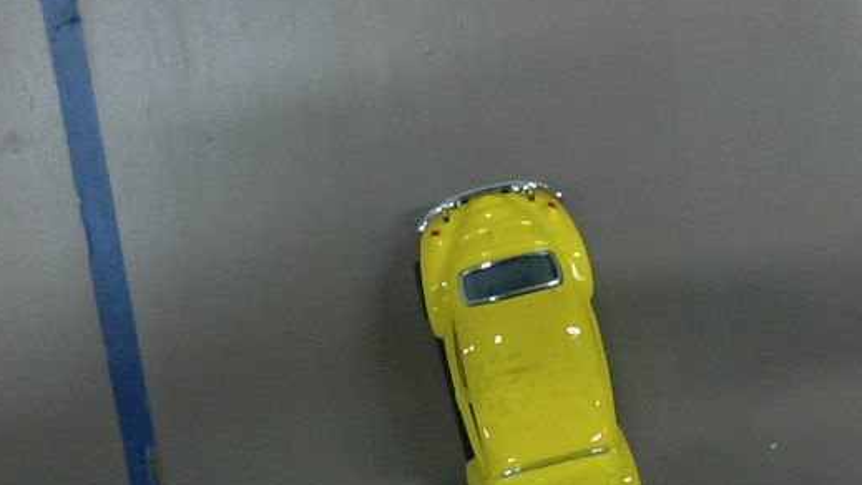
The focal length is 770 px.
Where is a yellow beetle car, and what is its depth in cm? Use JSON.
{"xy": [505, 271], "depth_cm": 19.4}
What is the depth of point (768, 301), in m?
0.23
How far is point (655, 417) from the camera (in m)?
0.23
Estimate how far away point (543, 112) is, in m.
0.22
